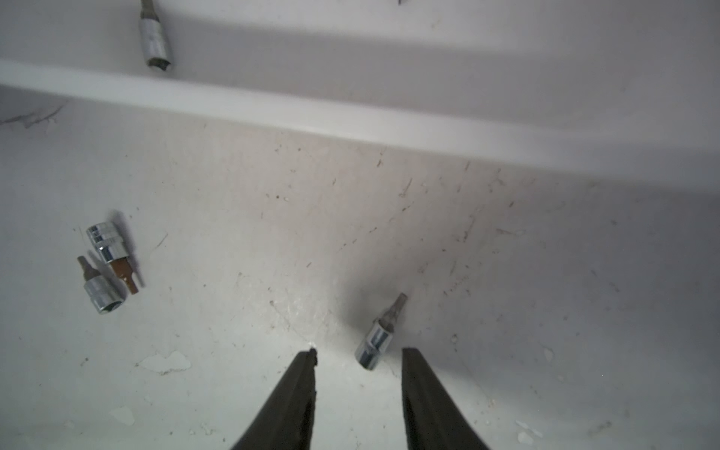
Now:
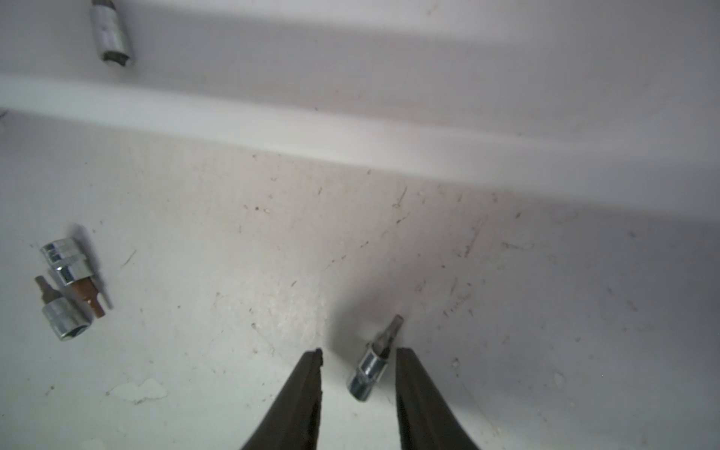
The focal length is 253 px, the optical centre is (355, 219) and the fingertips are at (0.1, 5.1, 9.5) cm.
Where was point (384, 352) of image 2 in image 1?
[390, 327]
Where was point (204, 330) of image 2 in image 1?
[227, 307]
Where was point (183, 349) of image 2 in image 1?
[207, 324]
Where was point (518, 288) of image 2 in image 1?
[511, 270]
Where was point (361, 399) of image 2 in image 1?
[368, 368]
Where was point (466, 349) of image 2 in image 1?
[464, 326]
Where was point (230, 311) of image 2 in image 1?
[251, 290]
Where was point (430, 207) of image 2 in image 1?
[432, 197]
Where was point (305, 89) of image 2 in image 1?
[324, 91]
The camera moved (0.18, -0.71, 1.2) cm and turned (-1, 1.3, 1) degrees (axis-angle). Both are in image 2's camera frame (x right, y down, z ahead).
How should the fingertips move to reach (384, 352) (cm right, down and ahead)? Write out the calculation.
Match in image 1: (390, 327)
Lens distortion: small
With the camera's turn undone = (390, 327) rotated by (1, -1.3, -1) degrees = (386, 321)
Parallax in y = 321 − 352 = -31 px
Pixels from centre = 321 − 219 = 102 px
Depth = (focal length × move down − pixels from centre × move ahead) / parallax = (253 × (-0.71) − 102 × 1.2) / (-31) = (-179.63 − 122.4) / (-31) = -302.03 / (-31) = 9.7 cm
Right of the camera ≈ 1.1 cm
Down from the camera ≈ 4.8 cm
Offset = (right, down, depth) − fingertips = (1.1, 4.8, 9.7) − (0.1, 5.1, 9.5) = (1.0, -0.3, 0.2) cm
Is that point where the fingertips would close? yes
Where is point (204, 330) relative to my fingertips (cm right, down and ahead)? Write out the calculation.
Match in image 1: (227, 307)
Lens distortion: small
With the camera's turn undone = (227, 307) rotated by (1, -1.3, -1) degrees = (222, 305)
Parallax in y = 305 − 330 = -25 px
Pixels from centre = 305 − 219 = 86 px
Depth = (focal length × move down − pixels from centre × move ahead) / parallax = (253 × (-0.71) − 86 × 1.2) / (-25) = (-179.63 − 103.2) / (-25) = -282.83 / (-25) = 11.3 cm
Right of the camera ≈ -6.8 cm
Down from the camera ≈ 4.6 cm
Offset = (right, down, depth) − fingertips = (-6.8, 4.6, 11.3) − (0.1, 5.1, 9.5) = (-6.9, -0.5, 1.8) cm
Is that point where the fingertips would close? no
